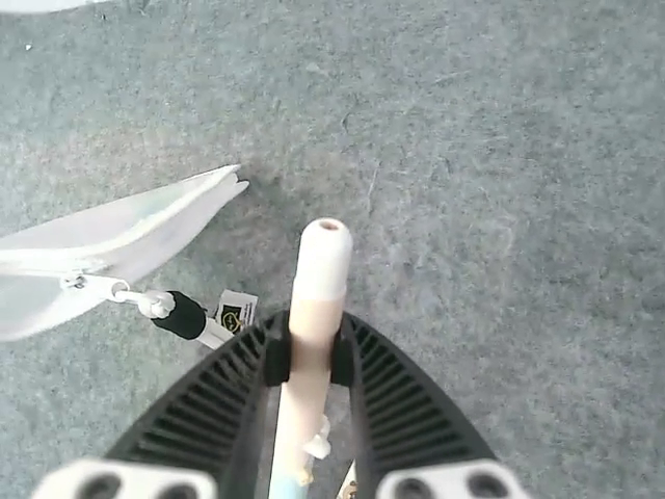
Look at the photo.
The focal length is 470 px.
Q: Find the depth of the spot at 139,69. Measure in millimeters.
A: 489 millimeters
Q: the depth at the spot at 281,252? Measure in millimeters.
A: 357 millimeters
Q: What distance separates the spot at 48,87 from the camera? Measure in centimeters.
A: 53.7 centimeters
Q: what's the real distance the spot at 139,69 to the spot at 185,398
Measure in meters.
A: 0.483 meters
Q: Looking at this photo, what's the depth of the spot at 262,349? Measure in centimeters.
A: 11.6 centimeters
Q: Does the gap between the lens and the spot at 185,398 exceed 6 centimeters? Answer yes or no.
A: yes
